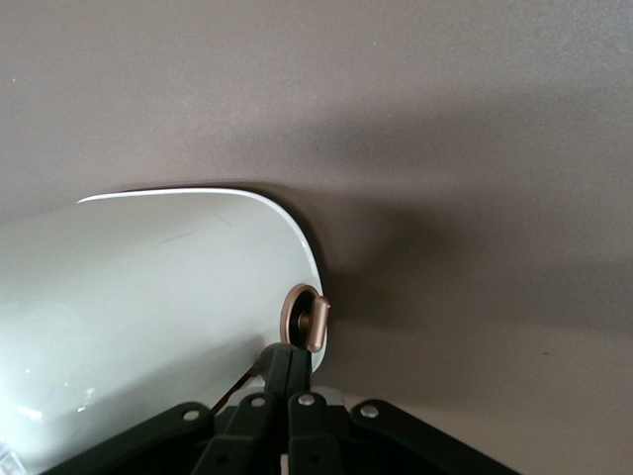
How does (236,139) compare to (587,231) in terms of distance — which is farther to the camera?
(236,139)

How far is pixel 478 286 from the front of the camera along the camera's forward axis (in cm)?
19.8

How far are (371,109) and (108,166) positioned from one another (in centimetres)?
21.2

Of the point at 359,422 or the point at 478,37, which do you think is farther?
the point at 478,37

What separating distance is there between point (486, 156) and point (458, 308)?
3.22 inches

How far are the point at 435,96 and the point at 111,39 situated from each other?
0.696ft

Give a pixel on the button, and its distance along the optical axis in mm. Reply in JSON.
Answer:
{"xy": [309, 319], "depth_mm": 198}

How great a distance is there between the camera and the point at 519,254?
183 mm

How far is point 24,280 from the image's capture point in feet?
0.417

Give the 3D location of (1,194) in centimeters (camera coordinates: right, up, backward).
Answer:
(-31.1, 4.3, -36.8)

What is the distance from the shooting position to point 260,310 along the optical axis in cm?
17.2

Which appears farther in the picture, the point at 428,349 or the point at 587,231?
the point at 428,349

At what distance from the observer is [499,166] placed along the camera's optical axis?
174 mm

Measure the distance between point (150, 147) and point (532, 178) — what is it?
23.5 cm

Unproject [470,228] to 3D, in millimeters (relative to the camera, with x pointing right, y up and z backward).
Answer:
(74, 5, -189)

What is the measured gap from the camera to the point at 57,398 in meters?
0.105

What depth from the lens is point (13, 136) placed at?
1.076 feet

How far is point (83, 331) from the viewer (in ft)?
0.380
